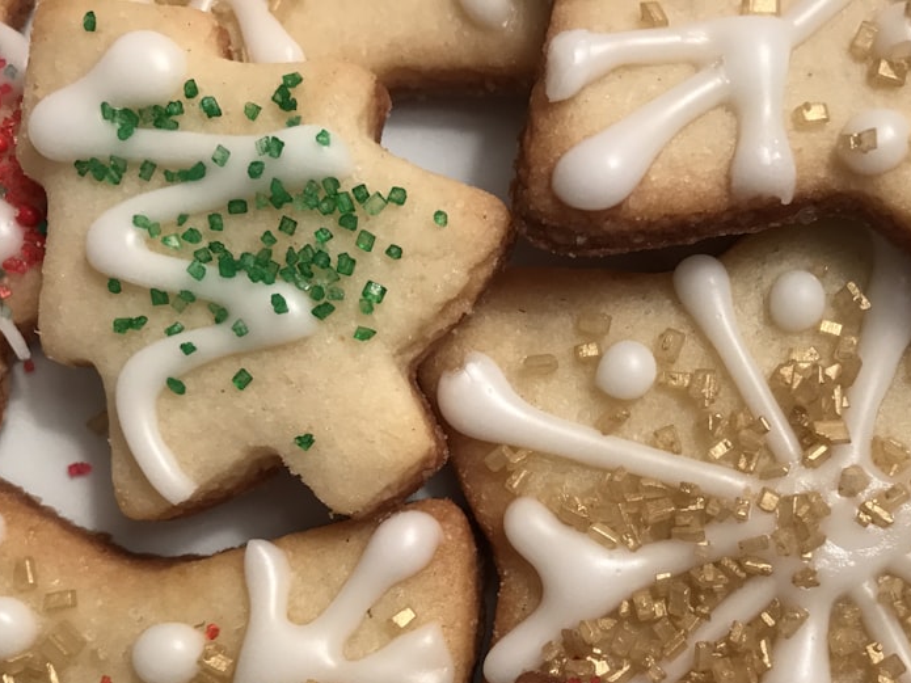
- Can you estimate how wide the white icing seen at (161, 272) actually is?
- about 0.028 m
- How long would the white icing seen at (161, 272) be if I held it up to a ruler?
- about 0.047 m
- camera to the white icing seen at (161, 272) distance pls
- about 0.192 m
